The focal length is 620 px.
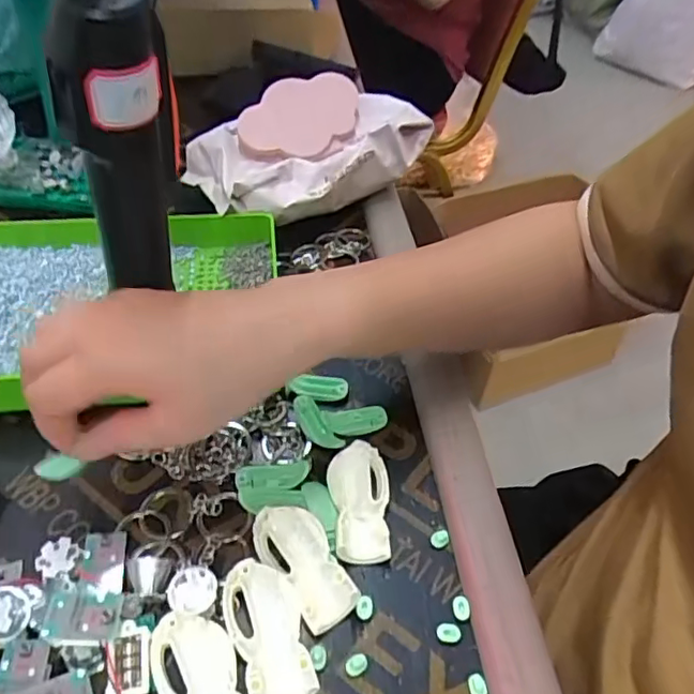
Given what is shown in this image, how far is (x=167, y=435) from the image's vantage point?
278 mm

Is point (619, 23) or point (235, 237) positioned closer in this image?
point (235, 237)

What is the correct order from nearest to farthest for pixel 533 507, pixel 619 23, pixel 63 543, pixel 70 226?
pixel 63 543
pixel 70 226
pixel 533 507
pixel 619 23

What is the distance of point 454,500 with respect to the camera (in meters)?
0.345

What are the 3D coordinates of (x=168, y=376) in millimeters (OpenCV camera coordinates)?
(-77, 13, 267)

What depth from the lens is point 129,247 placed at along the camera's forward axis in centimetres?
30.2

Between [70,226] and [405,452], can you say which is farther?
[70,226]

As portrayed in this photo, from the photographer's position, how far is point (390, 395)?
15.91 inches

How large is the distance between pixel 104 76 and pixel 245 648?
0.250 m

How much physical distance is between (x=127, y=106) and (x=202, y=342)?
10.1cm

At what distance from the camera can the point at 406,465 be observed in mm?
366

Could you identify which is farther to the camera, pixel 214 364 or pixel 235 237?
pixel 235 237

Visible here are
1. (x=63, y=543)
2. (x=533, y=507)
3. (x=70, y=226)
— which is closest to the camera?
(x=63, y=543)

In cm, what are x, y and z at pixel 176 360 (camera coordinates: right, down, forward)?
(-7.5, 0.6, 27.1)

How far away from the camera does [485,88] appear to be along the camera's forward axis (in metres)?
1.214

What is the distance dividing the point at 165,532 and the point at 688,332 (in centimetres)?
27.9

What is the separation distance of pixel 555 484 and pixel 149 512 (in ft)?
1.237

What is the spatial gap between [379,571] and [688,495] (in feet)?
0.516

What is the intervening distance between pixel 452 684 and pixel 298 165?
35.6 centimetres

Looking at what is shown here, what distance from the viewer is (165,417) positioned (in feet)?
0.897

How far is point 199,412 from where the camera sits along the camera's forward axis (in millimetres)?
276

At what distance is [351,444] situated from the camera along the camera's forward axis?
0.354 m

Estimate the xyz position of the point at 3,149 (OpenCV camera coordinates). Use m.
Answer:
(-0.268, -0.154, 0.481)
